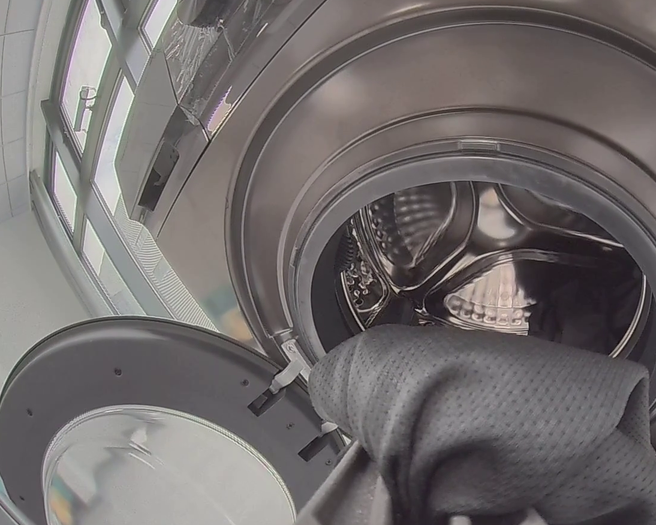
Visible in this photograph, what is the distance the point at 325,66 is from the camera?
0.166 meters

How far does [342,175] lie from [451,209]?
308 millimetres

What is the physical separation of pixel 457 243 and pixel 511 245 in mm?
89

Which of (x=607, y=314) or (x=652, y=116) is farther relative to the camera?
(x=607, y=314)

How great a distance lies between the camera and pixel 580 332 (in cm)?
28.4

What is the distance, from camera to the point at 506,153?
136 millimetres

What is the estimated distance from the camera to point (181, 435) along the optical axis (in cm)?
28.6

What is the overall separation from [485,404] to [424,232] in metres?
0.475

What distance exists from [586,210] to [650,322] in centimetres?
15.1

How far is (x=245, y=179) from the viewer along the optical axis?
24.8cm

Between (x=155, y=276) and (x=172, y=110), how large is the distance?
7.670ft

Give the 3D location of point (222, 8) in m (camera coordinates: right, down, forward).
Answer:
(-0.079, -0.163, 0.171)

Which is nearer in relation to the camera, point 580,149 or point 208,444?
point 580,149

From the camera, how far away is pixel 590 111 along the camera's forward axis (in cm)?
10.4

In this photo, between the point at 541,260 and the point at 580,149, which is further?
the point at 541,260

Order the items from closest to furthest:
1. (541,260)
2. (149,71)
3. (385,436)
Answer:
1. (385,436)
2. (149,71)
3. (541,260)

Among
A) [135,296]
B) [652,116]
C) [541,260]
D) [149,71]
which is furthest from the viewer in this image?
[135,296]

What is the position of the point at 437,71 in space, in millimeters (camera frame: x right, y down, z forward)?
(52, -100, 137)

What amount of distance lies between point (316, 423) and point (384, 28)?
356mm

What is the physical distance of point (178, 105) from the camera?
0.233 metres

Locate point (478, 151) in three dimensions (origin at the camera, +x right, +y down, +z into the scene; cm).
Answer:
(7.7, -5.9, 14.4)

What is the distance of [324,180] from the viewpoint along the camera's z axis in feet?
0.702

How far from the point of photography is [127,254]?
2423mm
